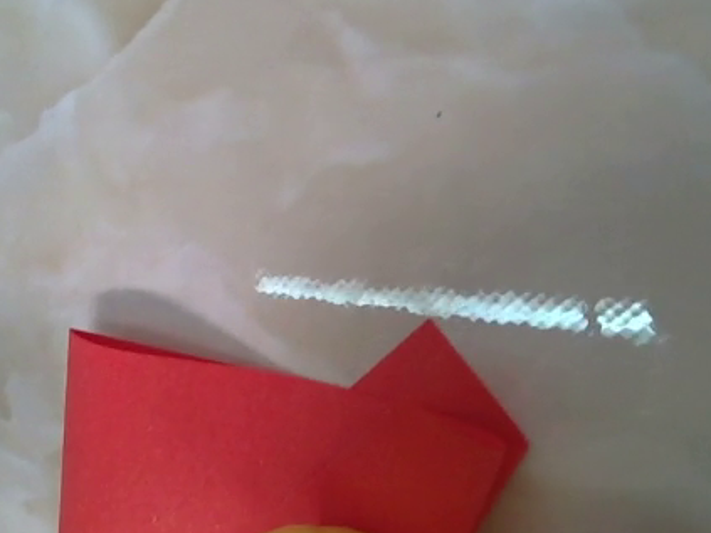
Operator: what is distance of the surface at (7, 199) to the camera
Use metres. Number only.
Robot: 0.122
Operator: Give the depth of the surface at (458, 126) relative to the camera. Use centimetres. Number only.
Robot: 8.2
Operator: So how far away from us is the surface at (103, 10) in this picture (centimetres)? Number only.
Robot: 10.8
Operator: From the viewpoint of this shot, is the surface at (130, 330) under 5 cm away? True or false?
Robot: False.
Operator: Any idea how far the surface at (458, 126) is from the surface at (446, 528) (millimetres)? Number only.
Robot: 49
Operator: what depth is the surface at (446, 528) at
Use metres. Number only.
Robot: 0.081
